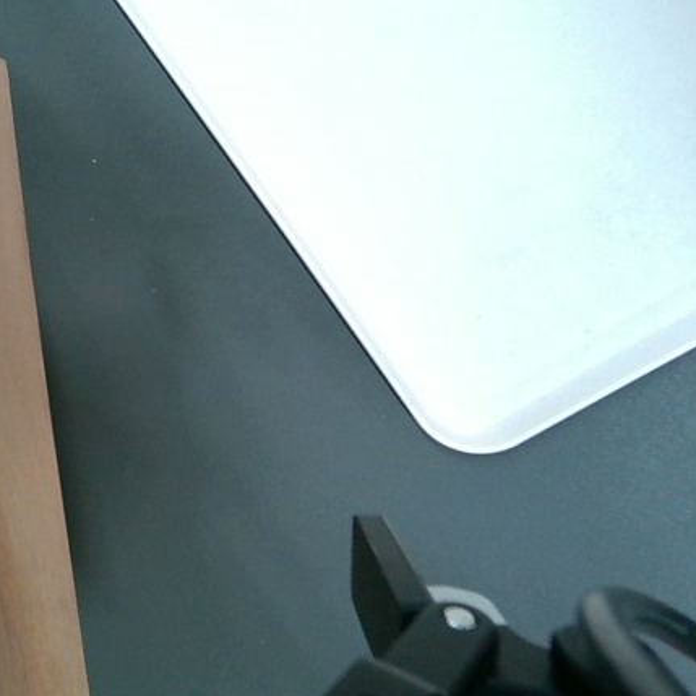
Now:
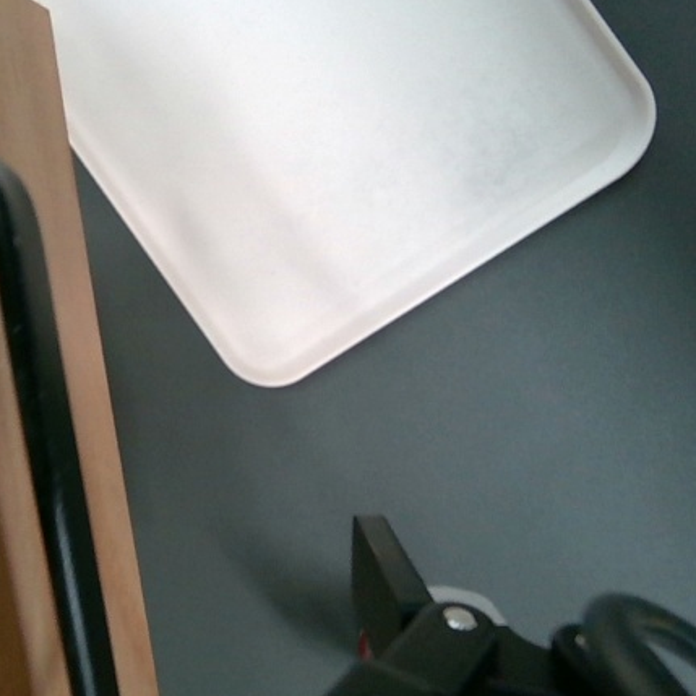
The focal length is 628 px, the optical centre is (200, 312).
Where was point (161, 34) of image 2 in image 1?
[350, 46]
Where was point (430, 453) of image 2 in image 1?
[683, 539]
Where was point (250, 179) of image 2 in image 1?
[456, 208]
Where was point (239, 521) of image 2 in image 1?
hidden
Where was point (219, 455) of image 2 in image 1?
[404, 533]
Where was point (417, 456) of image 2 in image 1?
[665, 542]
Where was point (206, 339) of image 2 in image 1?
[393, 395]
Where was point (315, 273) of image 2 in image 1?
[535, 317]
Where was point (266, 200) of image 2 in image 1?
[475, 232]
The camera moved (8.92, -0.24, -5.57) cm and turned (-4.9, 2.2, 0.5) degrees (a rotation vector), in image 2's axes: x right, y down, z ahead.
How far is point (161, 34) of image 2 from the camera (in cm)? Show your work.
In image 1: (350, 46)
Lens distortion: small
Corrected for the turn = (350, 46) rotated by (4.9, -2.2, -0.5) degrees = (328, -19)
Parallax in x = 328 - 161 = 167 px
Pixels from centre = 328 - 200 = 128 px
Depth = (focal length * move right - pixels from centre * move ahead) / parallax = (628 * 8.92 - 128 * (-5.57)) / 167 = (5601.76 - (-712.96)) / 167 = 6314.72 / 167 = 37.8 cm
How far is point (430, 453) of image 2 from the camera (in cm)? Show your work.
In image 1: (683, 539)
Lens distortion: small
Corrected for the turn = (683, 539) rotated by (4.9, -2.2, -0.5) degrees = (636, 471)
Parallax in x = 636 - 430 = 206 px
Pixels from centre = 636 - 200 = 436 px
Depth = (focal length * move right - pixels from centre * move ahead) / parallax = (628 * 8.92 - 436 * (-5.57)) / 206 = (5601.76 - (-2428.52)) / 206 = 8030.28 / 206 = 39.0 cm
